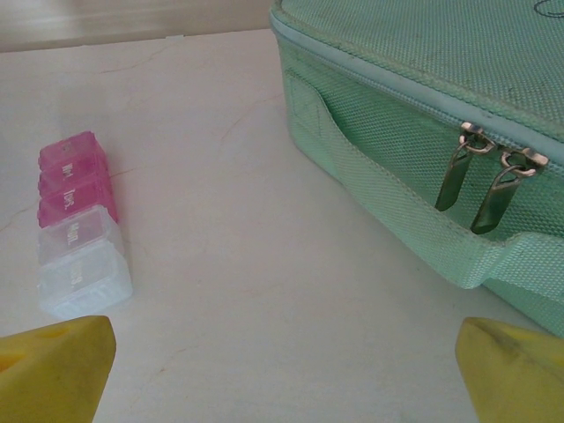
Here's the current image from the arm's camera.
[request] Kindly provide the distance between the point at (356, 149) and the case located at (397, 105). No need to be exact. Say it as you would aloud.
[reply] Three centimetres.
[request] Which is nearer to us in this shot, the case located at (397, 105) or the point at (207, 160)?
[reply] The case located at (397, 105).
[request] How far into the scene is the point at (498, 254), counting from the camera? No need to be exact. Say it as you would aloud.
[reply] Thirteen centimetres.
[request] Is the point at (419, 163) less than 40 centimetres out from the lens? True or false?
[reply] True.
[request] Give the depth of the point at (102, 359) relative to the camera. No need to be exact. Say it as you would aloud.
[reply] Nine centimetres.
